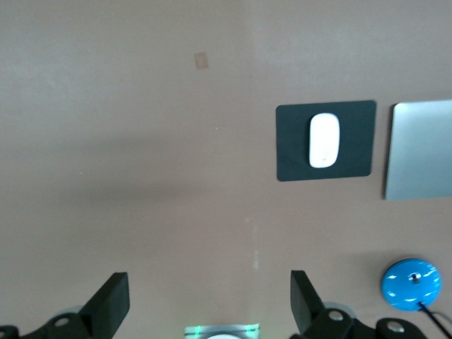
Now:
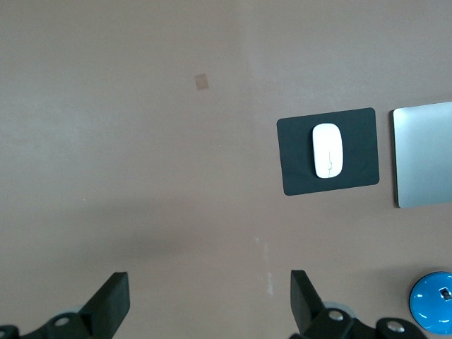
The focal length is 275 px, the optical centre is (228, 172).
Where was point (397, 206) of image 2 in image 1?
[384, 198]
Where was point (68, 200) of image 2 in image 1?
[64, 173]
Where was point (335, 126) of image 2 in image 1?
[335, 116]
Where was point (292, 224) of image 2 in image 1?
[282, 209]
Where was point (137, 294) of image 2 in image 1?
[131, 262]
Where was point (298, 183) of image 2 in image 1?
[291, 170]
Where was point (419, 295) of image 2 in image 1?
[391, 277]
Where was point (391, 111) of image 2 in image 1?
[393, 105]
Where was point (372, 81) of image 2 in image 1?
[378, 72]
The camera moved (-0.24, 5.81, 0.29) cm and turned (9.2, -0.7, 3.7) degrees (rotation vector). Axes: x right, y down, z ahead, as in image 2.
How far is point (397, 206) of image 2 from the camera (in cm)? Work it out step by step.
Same point in image 1: (384, 198)
Lens distortion: small
Corrected for the turn = (384, 198) rotated by (-9.2, 0.7, -3.7) degrees = (395, 233)
Disparity in y = 233 − 206 = 27 px
Pixels from centre = 233 − 172 = 61 px
Depth = (focal length × move down − pixels from centre × move ahead) / disparity = (275 × 5.81 − 61 × 0.29) / 27 = (1597.75 − 17.69) / 27 = 1580.06 / 27 = 58.5 cm
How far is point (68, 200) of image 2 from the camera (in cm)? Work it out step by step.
Same point in image 1: (64, 173)
Lens distortion: small
Corrected for the turn = (64, 173) rotated by (-9.2, 0.7, -3.7) degrees = (68, 228)
Disparity in y = 228 − 200 = 28 px
Pixels from centre = 228 − 172 = 56 px
Depth = (focal length × move down − pixels from centre × move ahead) / disparity = (275 × 5.81 − 56 × 0.29) / 28 = (1597.75 − 16.24) / 28 = 1581.51 / 28 = 56.5 cm
